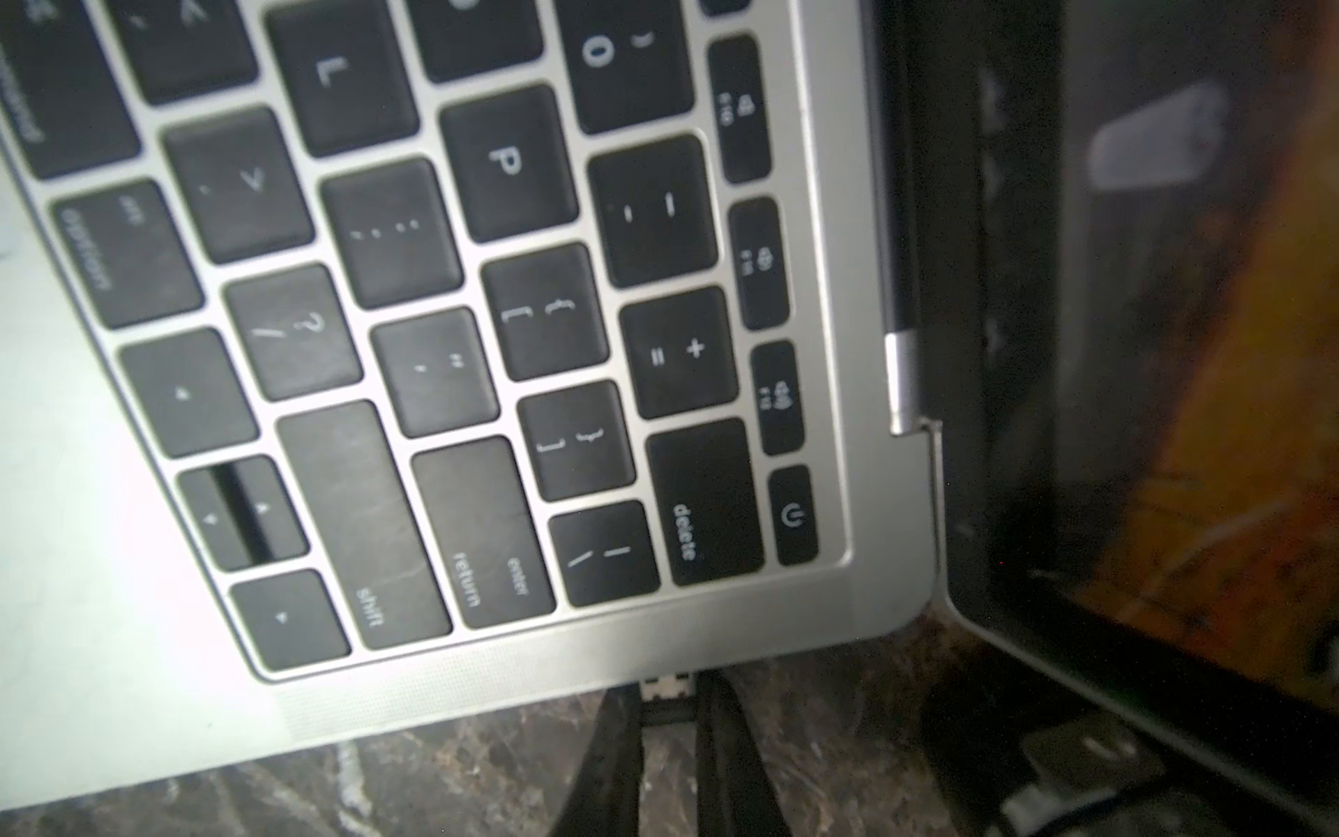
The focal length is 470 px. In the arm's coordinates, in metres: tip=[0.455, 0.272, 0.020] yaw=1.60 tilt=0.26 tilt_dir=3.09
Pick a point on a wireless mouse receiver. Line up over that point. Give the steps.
Wireless mouse receiver: at (667, 688)
Where the gripper would land: (666, 698)
Offset right in the picture ≈ 0.000 m
Offset up in the picture ≈ 0.005 m
Picture right, in the arm's axes = (cos(yaw), sin(yaw)) = (cos(1.60), sin(1.60)) = (-0.029, 1.000)
Picture up, in the arm's axes = (-sin(yaw), cos(yaw)) = (-1.000, -0.029)
Move = offset right · picture right + offset up · picture up = 0.000 · (-0.029, 1.000) + 0.005 · (-1.000, -0.029) = (-0.005, 0.000) m
Target = tip + move = (0.455, 0.272) + (-0.005, 0.000) = (0.450, 0.272) m
Length of the move = √((-0.005)² + 0.000²) = 0.005 m
Lined up already (within 0.02 m)? 0.005 < 0.02, so yes
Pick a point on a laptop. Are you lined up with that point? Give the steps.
Laptop: at (833, 602)
Where the gripper would land: (666, 698)
Offset right in the picture ≈ 0.030 m
Offset up in the picture ≈ 0.023 m
Picture right, in the arm's axes = (cos(yaw), sin(yaw)) = (cos(1.60), sin(1.60)) = (-0.029, 1.000)
Picture up, in the arm's axes = (-sin(yaw), cos(yaw)) = (-1.000, -0.029)
Move = offset right · picture right + offset up · picture up = 0.030 · (-0.029, 1.000) + 0.023 · (-1.000, -0.029) = (-0.024, 0.029) m
Target = tip + move = (0.455, 0.272) + (-0.024, 0.029) = (0.431, 0.301) m
Length of the move = √((-0.024)² + 0.029²) = 0.038 m
Lined up (within 0.02 m)? 0.038 ≥ 0.02, so no
